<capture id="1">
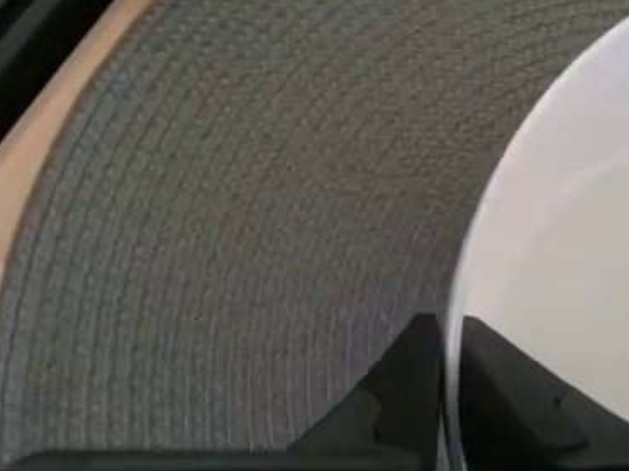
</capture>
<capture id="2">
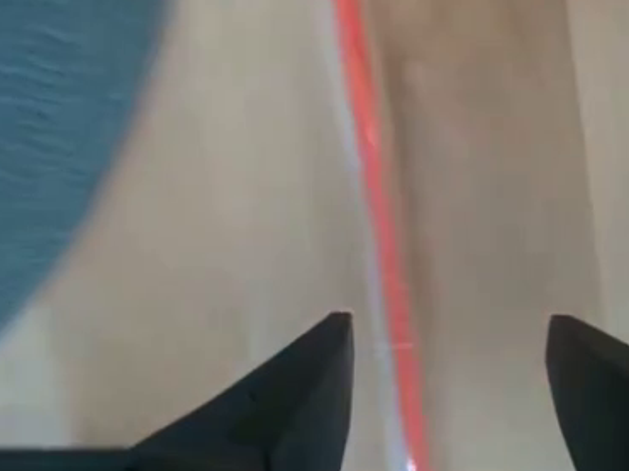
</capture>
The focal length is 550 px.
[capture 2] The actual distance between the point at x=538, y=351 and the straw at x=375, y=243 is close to 6 cm.
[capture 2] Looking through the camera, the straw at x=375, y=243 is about 17 cm away.
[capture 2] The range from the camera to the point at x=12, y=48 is 17 cm.
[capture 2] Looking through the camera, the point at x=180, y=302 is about 17 cm away.
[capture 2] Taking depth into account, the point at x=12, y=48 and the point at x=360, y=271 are 12 cm apart.
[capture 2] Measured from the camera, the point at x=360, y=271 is 17 cm away.
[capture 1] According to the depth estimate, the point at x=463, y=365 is 8 cm from the camera.
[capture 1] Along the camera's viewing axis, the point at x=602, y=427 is 6 cm out.
